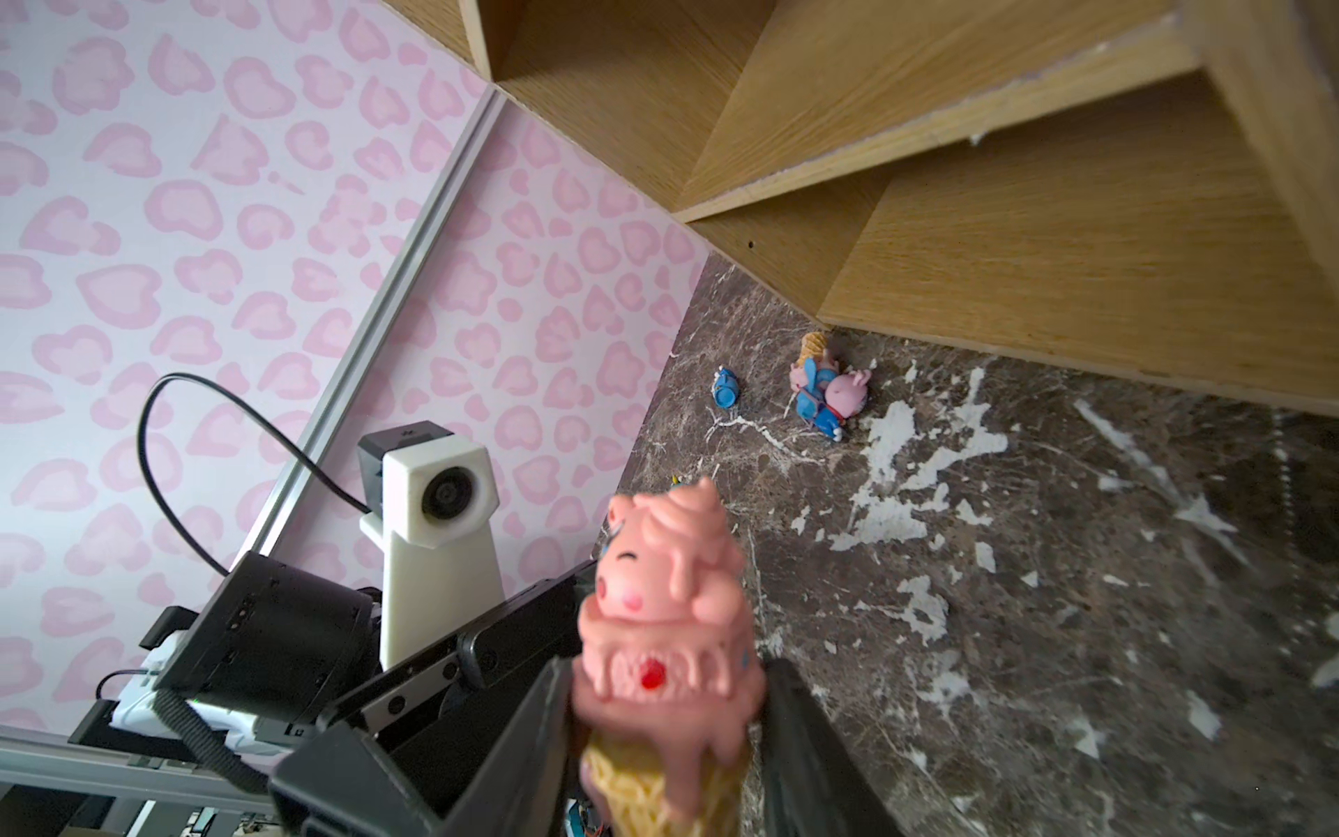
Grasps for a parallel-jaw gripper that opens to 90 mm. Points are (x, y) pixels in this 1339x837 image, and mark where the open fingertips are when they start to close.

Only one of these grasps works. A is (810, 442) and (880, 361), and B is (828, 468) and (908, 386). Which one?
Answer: A

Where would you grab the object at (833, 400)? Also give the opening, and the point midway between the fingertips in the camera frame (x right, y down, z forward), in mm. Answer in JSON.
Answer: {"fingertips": [[808, 434], [855, 361]], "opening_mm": 63, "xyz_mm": [131, -16, 367]}

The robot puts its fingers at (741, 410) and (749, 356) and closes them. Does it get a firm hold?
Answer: No

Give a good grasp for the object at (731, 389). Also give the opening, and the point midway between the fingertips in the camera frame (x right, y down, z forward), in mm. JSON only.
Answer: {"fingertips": [[721, 414], [742, 375]], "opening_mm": 46, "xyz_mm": [74, -26, 516]}

